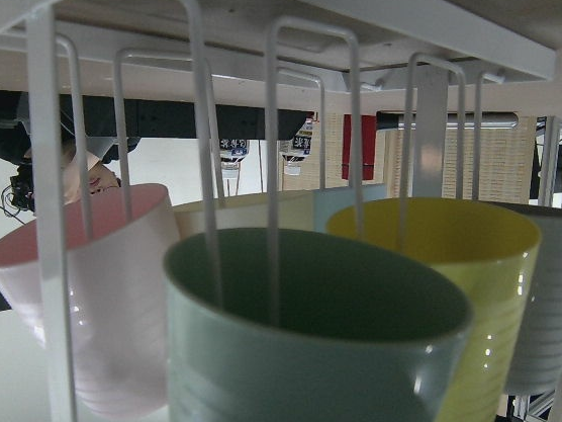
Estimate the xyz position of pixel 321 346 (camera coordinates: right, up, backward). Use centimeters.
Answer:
(0.8, -2.5, -8.8)

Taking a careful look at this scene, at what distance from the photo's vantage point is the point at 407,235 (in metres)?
0.196

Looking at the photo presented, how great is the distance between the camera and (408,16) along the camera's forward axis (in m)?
0.138

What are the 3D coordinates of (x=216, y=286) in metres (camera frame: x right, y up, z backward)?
(-0.018, -0.021, -0.133)

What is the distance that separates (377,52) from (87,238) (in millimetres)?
173

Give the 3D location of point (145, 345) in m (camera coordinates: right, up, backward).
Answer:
(-0.052, -0.052, -0.180)

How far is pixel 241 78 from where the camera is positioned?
0.257 meters

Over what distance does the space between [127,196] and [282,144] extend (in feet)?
2.312

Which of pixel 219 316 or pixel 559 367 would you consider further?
pixel 559 367

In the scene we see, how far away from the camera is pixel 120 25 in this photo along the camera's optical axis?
197 millimetres

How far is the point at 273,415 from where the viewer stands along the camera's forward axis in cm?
9.2

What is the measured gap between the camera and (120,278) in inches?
6.54

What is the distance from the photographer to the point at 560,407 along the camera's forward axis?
1409 mm

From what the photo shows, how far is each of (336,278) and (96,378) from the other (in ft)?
0.328

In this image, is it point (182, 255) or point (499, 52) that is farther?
point (499, 52)

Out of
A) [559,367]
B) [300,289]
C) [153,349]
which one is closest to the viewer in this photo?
[300,289]

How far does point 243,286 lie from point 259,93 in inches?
13.99

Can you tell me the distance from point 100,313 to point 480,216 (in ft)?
0.479

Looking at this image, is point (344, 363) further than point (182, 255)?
No

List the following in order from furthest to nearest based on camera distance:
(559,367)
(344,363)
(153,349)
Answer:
(559,367), (153,349), (344,363)

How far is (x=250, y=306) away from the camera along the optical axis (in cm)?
15.4

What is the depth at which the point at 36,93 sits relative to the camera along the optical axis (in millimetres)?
129

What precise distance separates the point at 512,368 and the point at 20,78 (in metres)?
0.402
